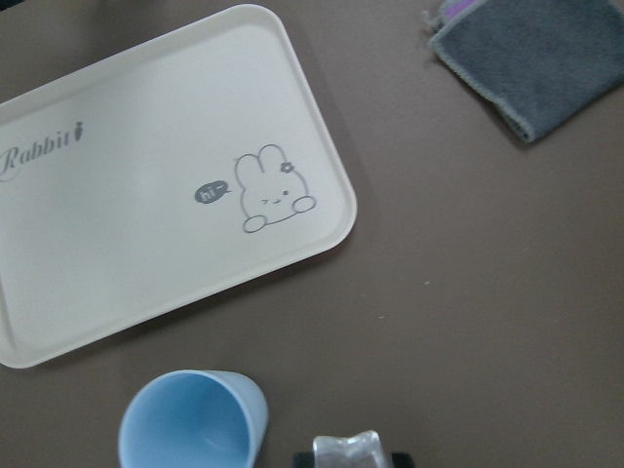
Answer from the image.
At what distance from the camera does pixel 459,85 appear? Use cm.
Looks like 35.4cm.
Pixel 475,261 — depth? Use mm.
327mm, roughly.
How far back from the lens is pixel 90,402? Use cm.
It's about 33.7cm away.
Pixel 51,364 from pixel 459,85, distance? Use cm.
Best guess: 38.4cm.
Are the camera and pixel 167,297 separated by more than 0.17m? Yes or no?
Yes.
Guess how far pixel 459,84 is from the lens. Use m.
Pixel 459,84 sits about 0.354m away.
